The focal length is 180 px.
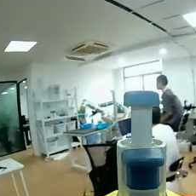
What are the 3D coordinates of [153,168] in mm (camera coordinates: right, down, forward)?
(23, 30, 70)

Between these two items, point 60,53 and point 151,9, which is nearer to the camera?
point 151,9

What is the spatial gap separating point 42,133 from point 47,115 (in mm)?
518

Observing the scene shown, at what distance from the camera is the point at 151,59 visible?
17.871 feet

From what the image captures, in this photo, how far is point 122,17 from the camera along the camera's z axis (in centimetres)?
282.6

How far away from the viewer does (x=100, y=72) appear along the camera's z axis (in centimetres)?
638.5

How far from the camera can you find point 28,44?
11.312 ft

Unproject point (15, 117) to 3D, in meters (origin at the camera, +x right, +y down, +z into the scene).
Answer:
(-2.797, 0.535, 5.635)

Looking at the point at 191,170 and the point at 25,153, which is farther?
the point at 25,153

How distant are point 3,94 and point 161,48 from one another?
4971mm

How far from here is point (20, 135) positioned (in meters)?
5.637

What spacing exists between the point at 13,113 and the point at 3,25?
12.133 ft

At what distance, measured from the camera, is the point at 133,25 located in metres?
3.155

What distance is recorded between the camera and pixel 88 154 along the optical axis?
1.470 metres

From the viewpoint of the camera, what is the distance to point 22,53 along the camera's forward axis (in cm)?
404.3

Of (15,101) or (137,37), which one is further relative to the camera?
(15,101)

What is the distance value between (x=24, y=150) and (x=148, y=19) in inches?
208.63

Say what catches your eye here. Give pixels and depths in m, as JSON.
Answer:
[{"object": "pipette", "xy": [140, 167], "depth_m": 0.070}]
